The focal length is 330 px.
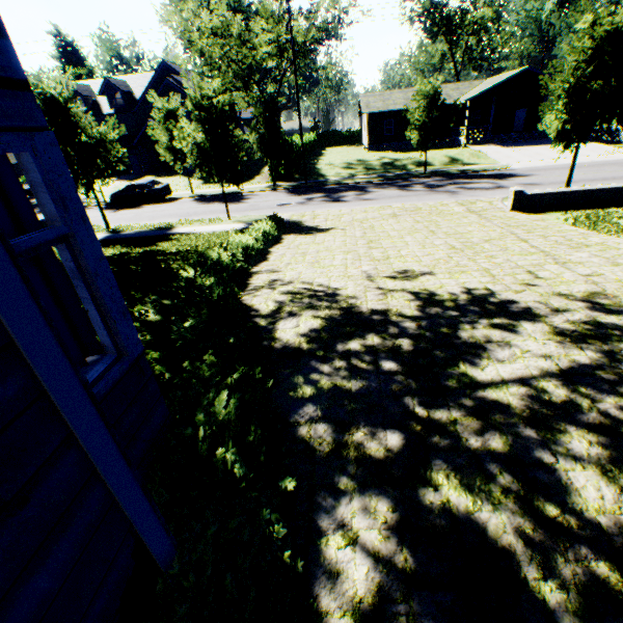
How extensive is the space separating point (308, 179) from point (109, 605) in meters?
32.1

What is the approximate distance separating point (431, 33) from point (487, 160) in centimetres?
4628

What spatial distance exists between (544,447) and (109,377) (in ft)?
13.0

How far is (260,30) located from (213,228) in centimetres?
1978

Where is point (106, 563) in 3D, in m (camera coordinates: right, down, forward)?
(-0.97, 1.19, 1.56)

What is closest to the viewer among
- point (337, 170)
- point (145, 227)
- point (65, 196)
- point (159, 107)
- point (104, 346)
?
point (65, 196)

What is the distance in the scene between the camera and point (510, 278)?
6696mm

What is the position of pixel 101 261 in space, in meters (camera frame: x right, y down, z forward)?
(-1.48, -0.35, 2.37)

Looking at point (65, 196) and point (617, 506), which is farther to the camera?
point (617, 506)

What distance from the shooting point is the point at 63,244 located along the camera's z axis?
2.15 meters

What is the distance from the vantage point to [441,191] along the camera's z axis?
65.3 feet

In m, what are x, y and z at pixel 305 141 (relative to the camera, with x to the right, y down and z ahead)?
(-0.62, -20.58, 40.77)

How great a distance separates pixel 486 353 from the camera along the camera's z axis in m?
4.60

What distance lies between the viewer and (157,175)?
39.9 meters

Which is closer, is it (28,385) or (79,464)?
(28,385)

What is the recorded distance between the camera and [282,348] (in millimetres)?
5219

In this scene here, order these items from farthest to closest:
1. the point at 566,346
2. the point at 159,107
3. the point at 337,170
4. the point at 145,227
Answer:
the point at 337,170 > the point at 159,107 > the point at 145,227 > the point at 566,346

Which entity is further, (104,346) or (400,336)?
(400,336)

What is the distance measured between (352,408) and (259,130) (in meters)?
27.1

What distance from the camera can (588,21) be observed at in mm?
13512

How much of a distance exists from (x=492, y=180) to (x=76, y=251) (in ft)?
81.9

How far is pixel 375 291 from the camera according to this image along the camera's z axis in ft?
22.1

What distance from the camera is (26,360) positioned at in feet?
4.08
